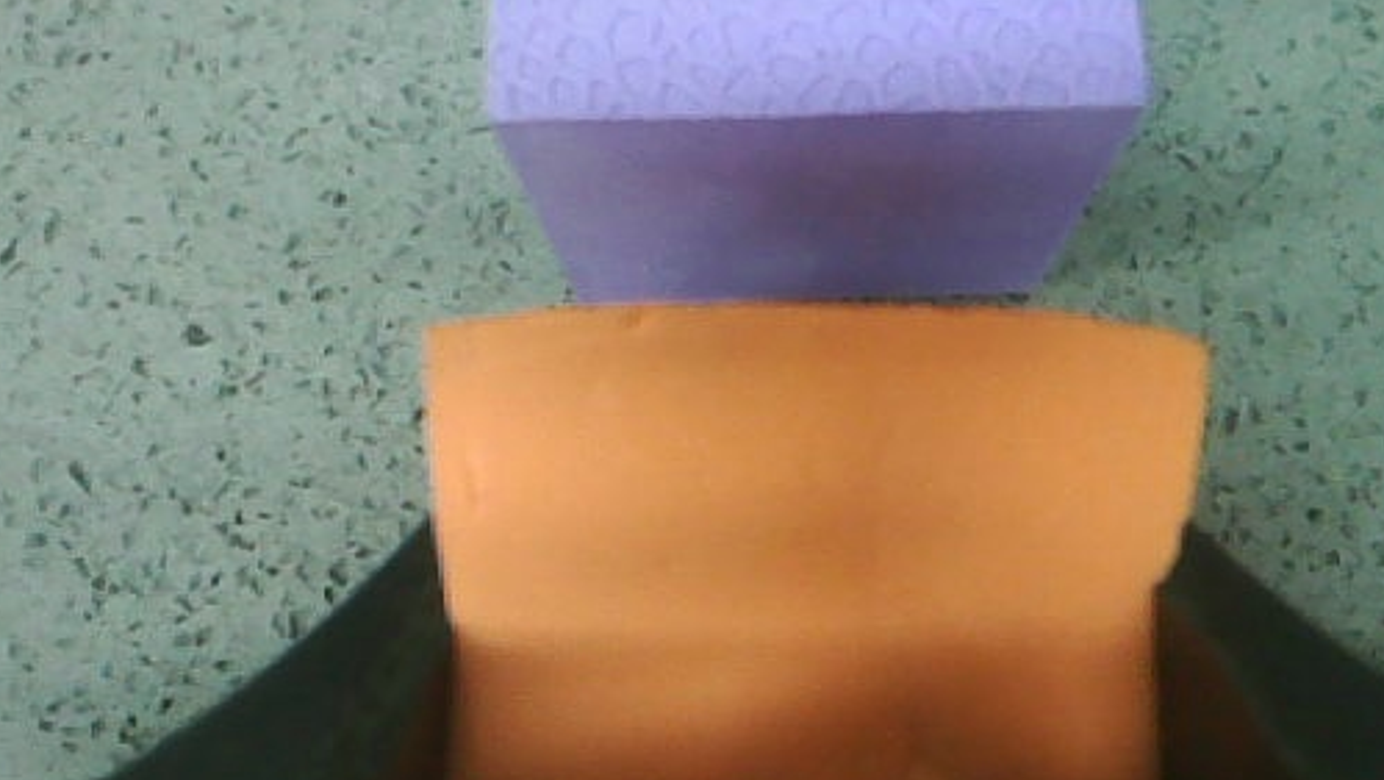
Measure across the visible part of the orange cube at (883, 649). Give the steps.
Real size ≈ 4.8 cm
Edge pixels: (456, 649), (1155, 649)
Apparent size = 1155 - 456 = 699 px
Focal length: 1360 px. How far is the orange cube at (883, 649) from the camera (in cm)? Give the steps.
Depth = focal length * real size / apparent size = 1360 * 4.8 / 699 = 9.3 cm
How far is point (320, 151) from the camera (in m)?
0.185
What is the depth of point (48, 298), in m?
0.179
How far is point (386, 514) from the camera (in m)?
0.170
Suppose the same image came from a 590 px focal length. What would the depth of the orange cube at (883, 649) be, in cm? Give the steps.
Depth = focal length * real size / apparent size = 590 * 4.8 / 699 = 4.1 cm
